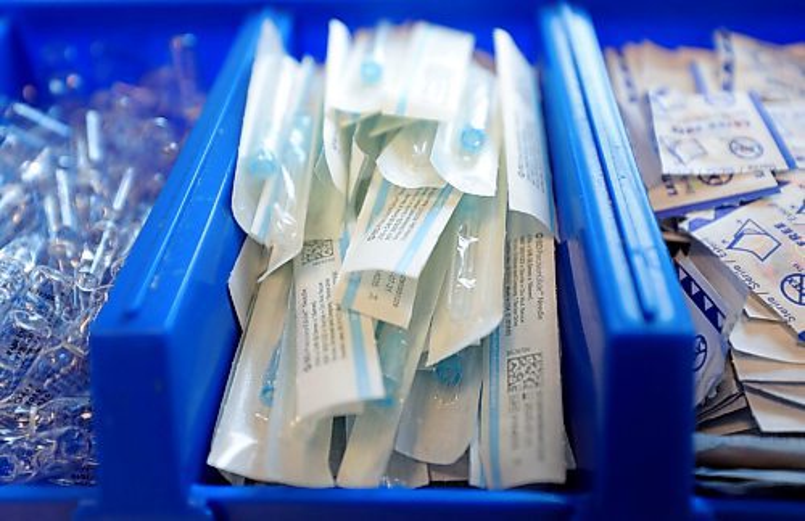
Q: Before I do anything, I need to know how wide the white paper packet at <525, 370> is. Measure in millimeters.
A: 19 millimetres
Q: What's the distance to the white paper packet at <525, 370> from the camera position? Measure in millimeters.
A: 437 millimetres
